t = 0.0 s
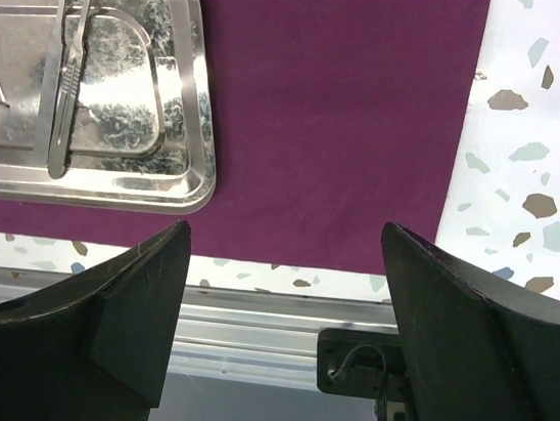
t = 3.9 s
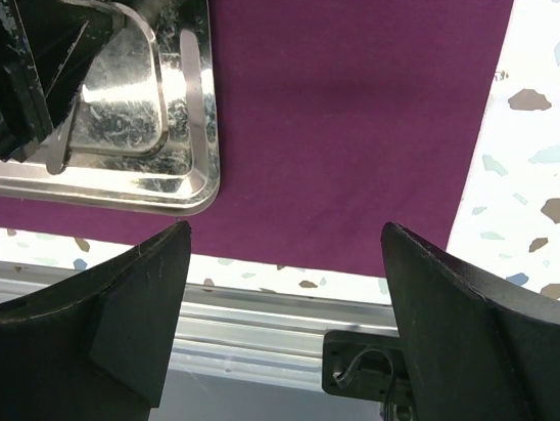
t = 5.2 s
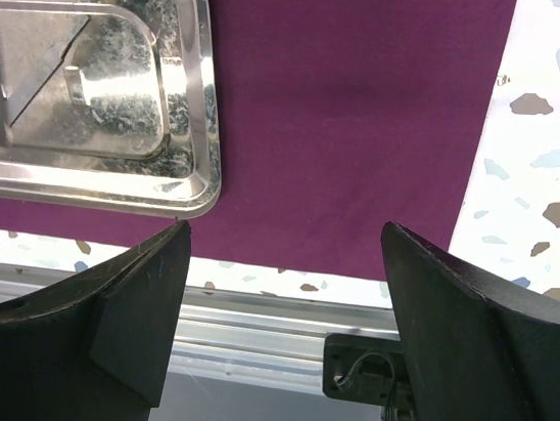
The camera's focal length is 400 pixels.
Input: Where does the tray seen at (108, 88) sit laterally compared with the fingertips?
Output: 10.8 centimeters to the left
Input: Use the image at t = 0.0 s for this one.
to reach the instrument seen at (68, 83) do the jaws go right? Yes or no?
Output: no
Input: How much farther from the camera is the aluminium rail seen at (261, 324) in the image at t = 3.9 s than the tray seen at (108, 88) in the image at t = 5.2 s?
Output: 8.6 centimeters
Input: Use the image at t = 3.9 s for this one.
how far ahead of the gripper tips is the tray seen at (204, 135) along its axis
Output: 9.5 centimeters
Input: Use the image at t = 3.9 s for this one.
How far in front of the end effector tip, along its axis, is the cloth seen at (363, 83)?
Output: 9.5 centimeters
